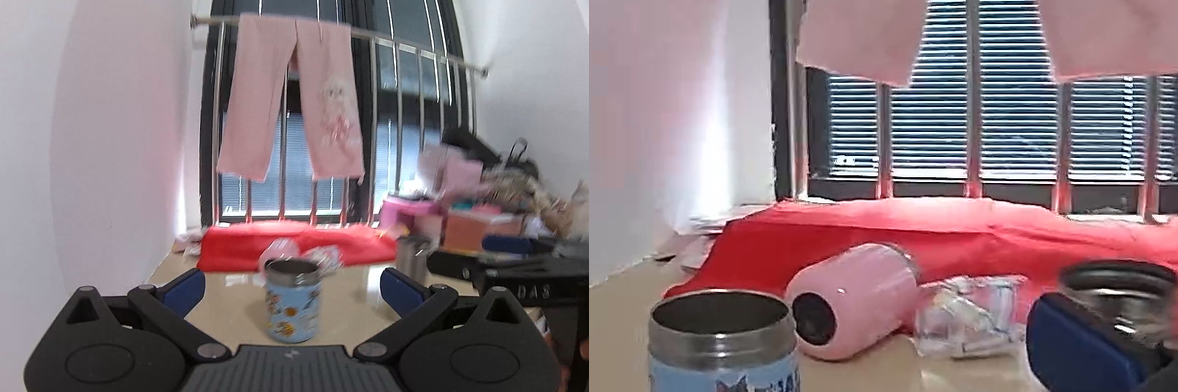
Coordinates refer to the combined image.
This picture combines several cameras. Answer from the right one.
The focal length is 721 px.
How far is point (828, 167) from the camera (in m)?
1.18
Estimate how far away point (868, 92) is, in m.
1.16
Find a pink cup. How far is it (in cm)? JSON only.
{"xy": [857, 300], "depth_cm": 56.7}
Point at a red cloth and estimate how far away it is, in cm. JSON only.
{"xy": [987, 243], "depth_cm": 77.8}
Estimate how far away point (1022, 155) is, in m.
1.05
